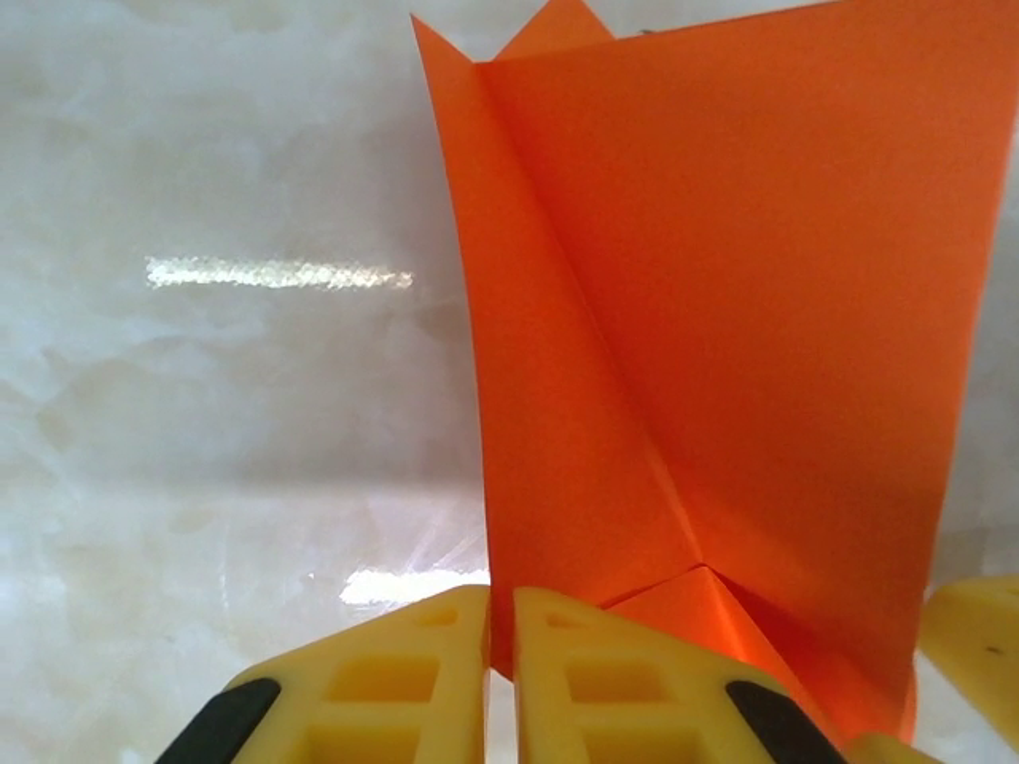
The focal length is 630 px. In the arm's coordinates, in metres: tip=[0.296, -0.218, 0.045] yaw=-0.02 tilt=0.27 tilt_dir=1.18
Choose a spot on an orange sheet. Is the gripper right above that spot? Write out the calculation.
Orange sheet: at (726, 223)
Where the gripper would land: (497, 580)
Error right in the picture ≈ 0.035 m
Error up in the picture ≈ 0.058 m
Picture right, in the arm's axes = (cos(yaw), sin(yaw)) = (cos(-0.02), sin(-0.02)) = (1.000, -0.020)
Picture up, in the arm's axes = (-sin(yaw), cos(yaw)) = (0.020, 1.000)
Move = error right × picture right + error up × picture up = 0.035 × (1.000, -0.020) + 0.058 × (0.020, 1.000) = (0.036, 0.057) m
Goal = tip + move = (0.296, -0.218) + (0.036, 0.057) = (0.332, -0.161) m
Distance to move = √(0.036² + 0.057²) = 0.067 m
Lined up (within 0.02 m)? 0.067 ≥ 0.02, so no
